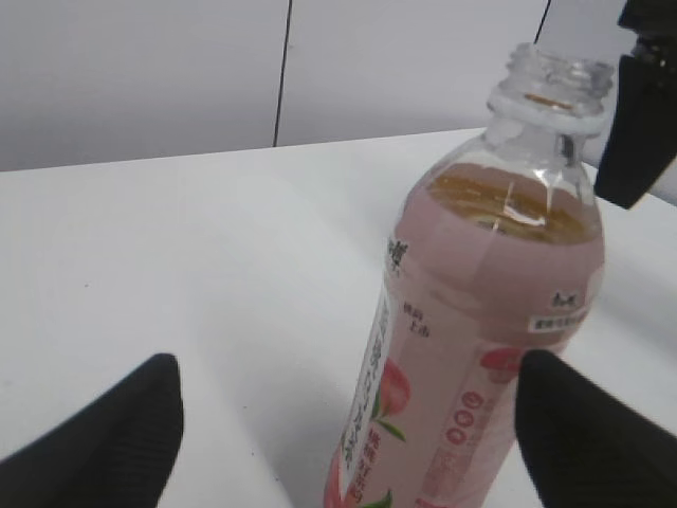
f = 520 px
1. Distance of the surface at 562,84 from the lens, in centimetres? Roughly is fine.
13 centimetres, roughly.
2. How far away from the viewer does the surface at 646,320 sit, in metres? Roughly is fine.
It's about 0.40 metres away.
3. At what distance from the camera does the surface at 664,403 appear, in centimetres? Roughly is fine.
33 centimetres or so.
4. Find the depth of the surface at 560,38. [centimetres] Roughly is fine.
That's 72 centimetres.
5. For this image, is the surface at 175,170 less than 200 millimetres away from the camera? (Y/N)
N
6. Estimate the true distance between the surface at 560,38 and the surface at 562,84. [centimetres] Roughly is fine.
Just about 68 centimetres.
